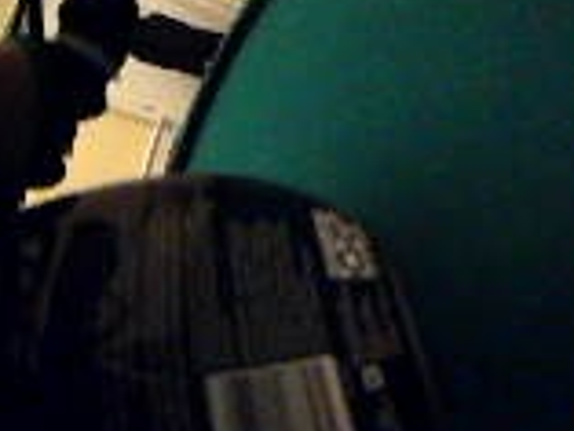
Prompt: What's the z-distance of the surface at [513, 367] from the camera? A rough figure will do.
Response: 7 centimeters

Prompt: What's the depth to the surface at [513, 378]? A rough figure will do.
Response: 7 centimeters

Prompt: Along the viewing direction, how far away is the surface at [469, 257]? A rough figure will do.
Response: 9 centimeters

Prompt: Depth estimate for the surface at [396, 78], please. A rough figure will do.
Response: 12 centimeters

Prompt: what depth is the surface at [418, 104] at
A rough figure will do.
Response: 11 centimeters

